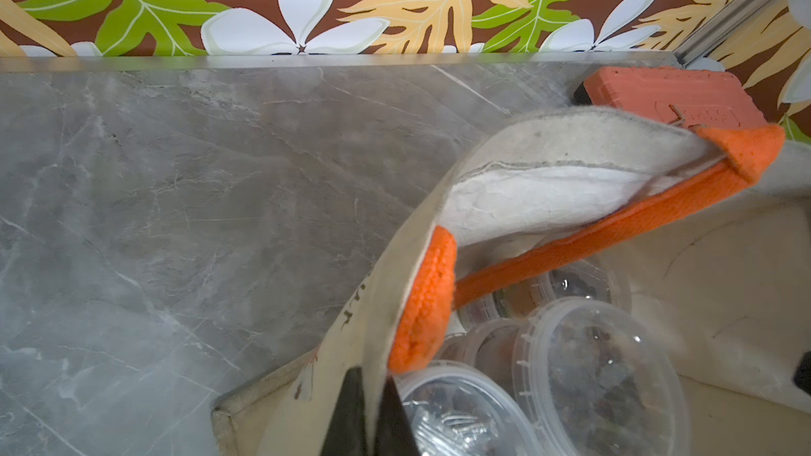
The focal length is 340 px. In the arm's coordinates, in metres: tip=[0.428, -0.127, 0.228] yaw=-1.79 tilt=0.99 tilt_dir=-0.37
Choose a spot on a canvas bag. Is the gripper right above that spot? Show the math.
Canvas bag: at (580, 210)
Spot straight below the gripper: (306, 397)
Error right in the image: about 0.113 m
Error up in the image: about 0.075 m
Image right, in the arm's axes = (cos(yaw), sin(yaw)) = (cos(-1.79), sin(-1.79)) = (-0.217, -0.976)
Image up, in the arm's axes = (-sin(yaw), cos(yaw)) = (0.976, -0.217)
Move = error right * image right + error up * image up = 0.113 * (-0.217, -0.976) + 0.075 * (0.976, -0.217) = (0.049, -0.127) m
New position = tip + move = (0.428, -0.127) + (0.049, -0.127) = (0.477, -0.254) m
Distance to move = sqrt(0.049^2 + (-0.127)^2) = 0.136 m
Lined up (within 0.02 m)? 0.136 >= 0.02, so no
